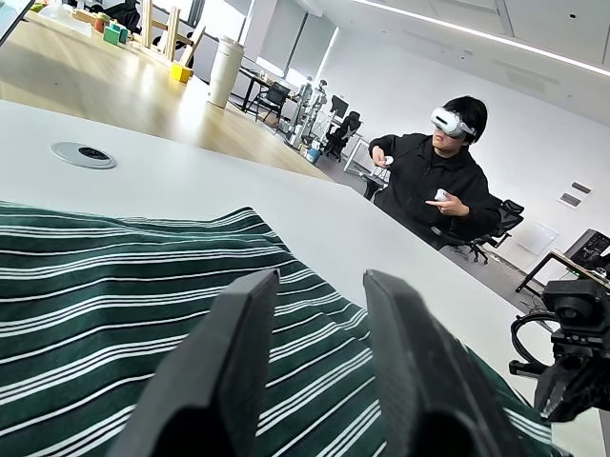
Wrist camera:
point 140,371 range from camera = 15.4 cm
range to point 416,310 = 6.9 cm
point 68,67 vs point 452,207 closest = point 68,67
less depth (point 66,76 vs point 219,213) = point 219,213
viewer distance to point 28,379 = 12.9 cm
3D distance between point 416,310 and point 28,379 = 17.1 cm
